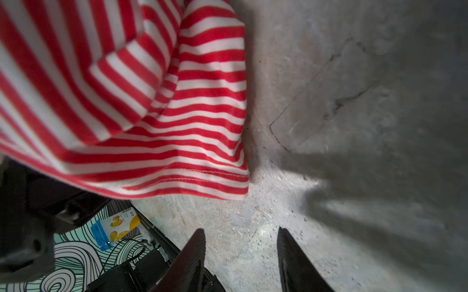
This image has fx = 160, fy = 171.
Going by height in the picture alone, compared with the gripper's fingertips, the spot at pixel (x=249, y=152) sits higher.
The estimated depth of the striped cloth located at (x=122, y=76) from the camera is 70 mm.
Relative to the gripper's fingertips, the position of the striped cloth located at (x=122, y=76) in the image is higher.
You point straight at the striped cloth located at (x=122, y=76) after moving 49 mm left and 80 mm up.
